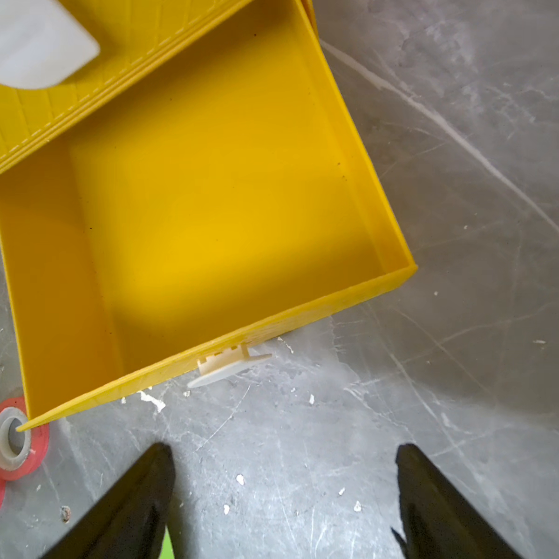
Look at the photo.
(1) Up or down relative to the camera picture to get the arm pointing at the pulled-out yellow plastic drawer @ (198, 222)?
Solution: Up
(2) How far does the arm still need to advance before the fingertips are even with the pulled-out yellow plastic drawer @ (198, 222) in cm?
Solution: 13.2 cm
(3) How far must the arm move sideways so the gripper is aligned with the pulled-out yellow plastic drawer @ (198, 222) in cm?
Solution: 5.1 cm left
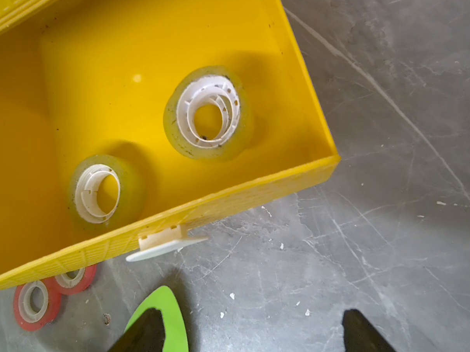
(4) Up or down relative to the camera picture to get the arm pointing at the roll @ (209, 85)?
Solution: Up
(5) How far does the arm still need to advance before the fingertips are even with the roll @ (209, 85) in cm?
Solution: 9.4 cm
(6) How far must the arm move sideways so the gripper is aligned with the roll @ (209, 85) in cm?
Solution: 2.2 cm left
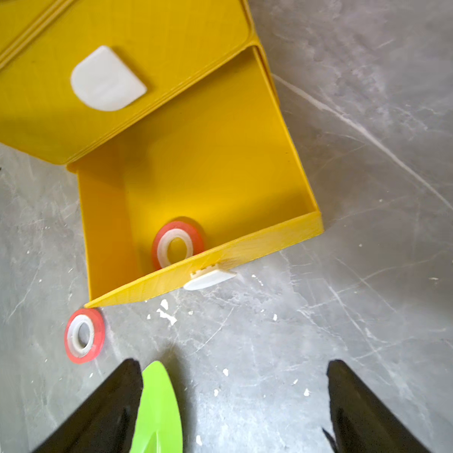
(7) Up or down relative to the camera picture to get the arm pointing at the yellow drawer @ (204, 162)?
Solution: Up
(8) How far does the arm still need to advance before the fingertips are even with the yellow drawer @ (204, 162) in cm?
Solution: 19.0 cm
(9) How far must the arm move sideways so the gripper is aligned with the yellow drawer @ (204, 162) in cm?
Solution: 2.5 cm left
